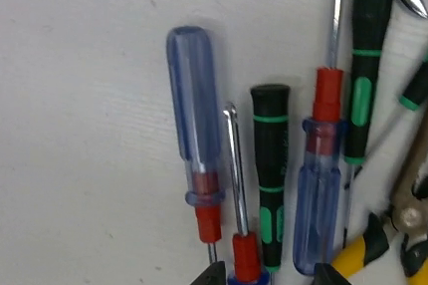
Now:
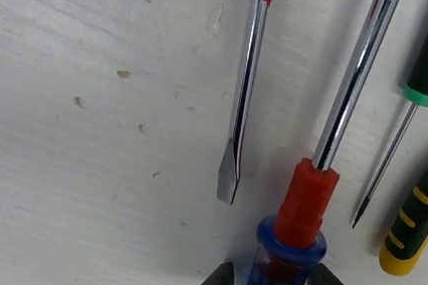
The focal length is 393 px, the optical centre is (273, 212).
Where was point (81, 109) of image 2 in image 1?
[140, 283]
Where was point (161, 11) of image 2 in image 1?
[168, 244]
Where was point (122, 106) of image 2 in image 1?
[158, 281]
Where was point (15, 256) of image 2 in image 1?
out of view
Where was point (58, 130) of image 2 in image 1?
out of view
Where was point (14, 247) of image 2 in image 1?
out of view
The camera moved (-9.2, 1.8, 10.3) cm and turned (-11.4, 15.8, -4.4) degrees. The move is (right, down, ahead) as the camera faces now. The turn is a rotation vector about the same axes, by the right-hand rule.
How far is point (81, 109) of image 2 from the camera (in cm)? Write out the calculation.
In image 1: (140, 283)
Lens distortion: small
With the camera's turn undone = (140, 283) rotated by (11.4, -15.8, 4.4) degrees = (3, 192)
Parallax in y = 192 − 109 = 83 px
Pixels from centre = 192 − 212 = -20 px
Depth = (focal length × move down − pixels from centre × move ahead) ÷ parallax = (393 × 1.8 − (-20) × 10.3) ÷ 83 = (707.4 − (-206)) ÷ 83 = 913.4 ÷ 83 = 11.0 cm
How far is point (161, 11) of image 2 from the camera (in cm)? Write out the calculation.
In image 1: (168, 244)
Lens distortion: small
With the camera's turn undone = (168, 244) rotated by (11.4, -15.8, 4.4) degrees = (38, 150)
Parallax in y = 150 − 11 = 139 px
Pixels from centre = 150 − 212 = -62 px
Depth = (focal length × move down − pixels from centre × move ahead) ÷ parallax = (393 × 1.8 − (-62) × 10.3) ÷ 139 = (707.4 − (-638.6)) ÷ 139 = 1346 ÷ 139 = 9.7 cm
